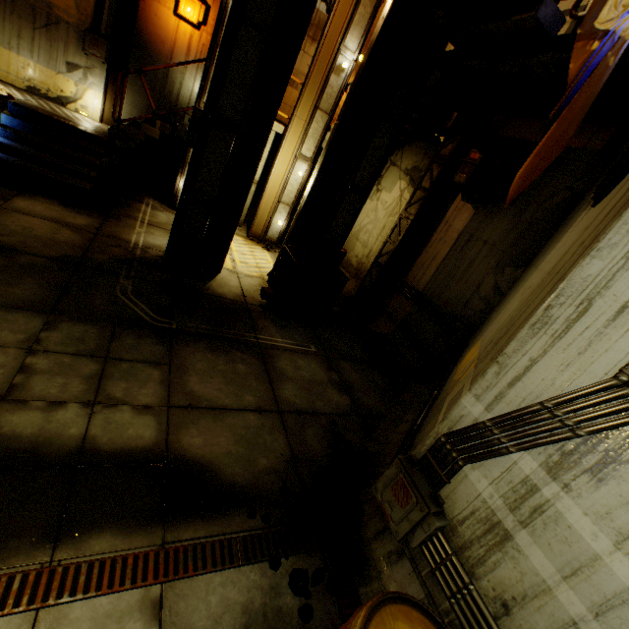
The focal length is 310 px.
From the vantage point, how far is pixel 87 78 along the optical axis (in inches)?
372

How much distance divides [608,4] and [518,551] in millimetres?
6270

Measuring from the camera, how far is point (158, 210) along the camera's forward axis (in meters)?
9.20

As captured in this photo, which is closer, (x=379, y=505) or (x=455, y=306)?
(x=379, y=505)

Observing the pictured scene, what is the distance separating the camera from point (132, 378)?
3.91 m

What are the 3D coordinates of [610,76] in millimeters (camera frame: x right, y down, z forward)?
(3960, -3185, 4203)

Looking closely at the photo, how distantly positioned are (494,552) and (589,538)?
706mm

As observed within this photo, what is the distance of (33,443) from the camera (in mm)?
2859

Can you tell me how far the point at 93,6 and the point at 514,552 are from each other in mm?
14309

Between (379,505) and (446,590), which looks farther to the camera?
(379,505)

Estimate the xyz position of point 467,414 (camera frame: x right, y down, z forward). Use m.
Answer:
(1.39, 0.91, 2.87)

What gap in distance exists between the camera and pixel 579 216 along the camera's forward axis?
412cm

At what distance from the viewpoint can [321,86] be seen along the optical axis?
912 cm

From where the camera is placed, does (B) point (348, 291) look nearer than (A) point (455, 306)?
No

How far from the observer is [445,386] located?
4.66 metres

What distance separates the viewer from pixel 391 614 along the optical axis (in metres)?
1.88

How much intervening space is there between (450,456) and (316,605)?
69.7 inches

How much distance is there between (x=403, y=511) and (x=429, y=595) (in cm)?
69

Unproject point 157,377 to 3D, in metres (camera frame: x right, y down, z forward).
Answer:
(-2.04, 0.83, 4.10)

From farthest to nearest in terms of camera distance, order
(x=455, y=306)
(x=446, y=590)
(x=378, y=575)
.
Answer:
(x=455, y=306) → (x=378, y=575) → (x=446, y=590)

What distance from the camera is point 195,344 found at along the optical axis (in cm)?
498

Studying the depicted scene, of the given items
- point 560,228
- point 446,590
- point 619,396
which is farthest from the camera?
point 560,228

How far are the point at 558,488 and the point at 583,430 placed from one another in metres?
0.46
